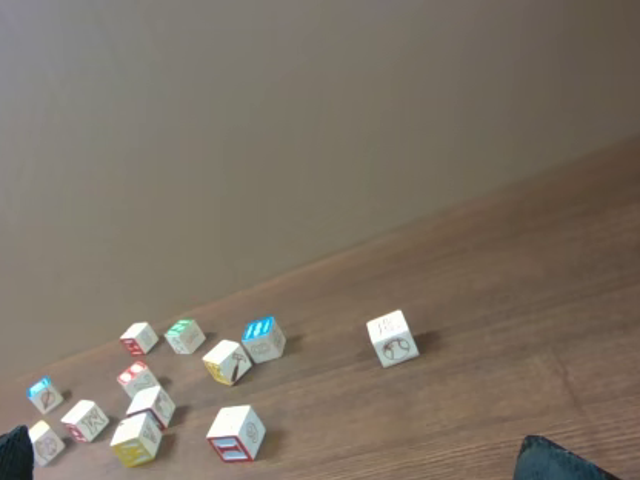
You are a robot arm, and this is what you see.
What gripper opening do I need for the yellow-faced cube near x=136, y=439 in millimetres? No need to be exact.
Answer: 42 mm.
Is the breadth of the blue-faced cube near x=263, y=337 smaller than 84 mm? Write 1 for yes and 0 for no.
Answer: 1
In this image, is the cream cube near x=236, y=437 narrower than 20 mm? Write 1 for yes and 0 for no.
Answer: 0
Estimate depth: the shell-and-W cube near x=183, y=336. (in millimetres) No need to be exact.
Answer: 569 mm.
Which of the two, the cream cube near x=236, y=437 or the yellow-faced cube near x=136, y=439, is further from the camera?
Answer: The yellow-faced cube.
